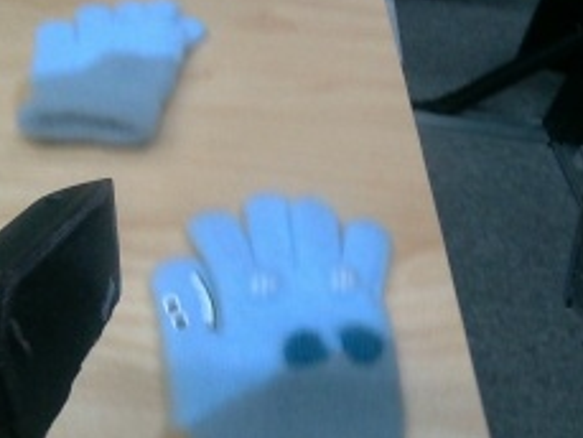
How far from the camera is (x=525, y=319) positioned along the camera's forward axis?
0.952m

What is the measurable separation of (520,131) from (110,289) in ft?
4.431

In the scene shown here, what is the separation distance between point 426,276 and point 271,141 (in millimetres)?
94

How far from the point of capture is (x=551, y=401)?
0.855m

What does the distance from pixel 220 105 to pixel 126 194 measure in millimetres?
73

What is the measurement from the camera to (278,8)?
348 millimetres

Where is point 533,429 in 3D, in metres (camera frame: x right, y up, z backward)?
(0.350, -0.304, -0.821)

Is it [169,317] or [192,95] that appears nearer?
[169,317]

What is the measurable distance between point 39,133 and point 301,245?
0.120 metres

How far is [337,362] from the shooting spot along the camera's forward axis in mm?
169

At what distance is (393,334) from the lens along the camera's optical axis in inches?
7.68

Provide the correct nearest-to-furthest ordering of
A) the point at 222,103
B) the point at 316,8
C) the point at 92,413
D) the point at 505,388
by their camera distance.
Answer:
the point at 92,413, the point at 222,103, the point at 316,8, the point at 505,388

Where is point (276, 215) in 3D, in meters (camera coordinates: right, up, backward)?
(-0.006, 0.002, -0.214)

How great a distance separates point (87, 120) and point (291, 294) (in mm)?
115

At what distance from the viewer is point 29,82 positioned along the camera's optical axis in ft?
0.864

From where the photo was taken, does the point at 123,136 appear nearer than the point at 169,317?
No

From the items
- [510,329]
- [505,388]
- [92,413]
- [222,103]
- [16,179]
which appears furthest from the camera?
[510,329]

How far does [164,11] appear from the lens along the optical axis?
0.303 metres

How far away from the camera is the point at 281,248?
202 millimetres

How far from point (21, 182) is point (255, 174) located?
0.311ft

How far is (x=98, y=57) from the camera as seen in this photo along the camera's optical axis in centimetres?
26.5

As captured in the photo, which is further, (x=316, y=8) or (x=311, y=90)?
(x=316, y=8)

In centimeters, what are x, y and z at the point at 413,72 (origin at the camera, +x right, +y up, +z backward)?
(32.0, 38.5, -143.5)
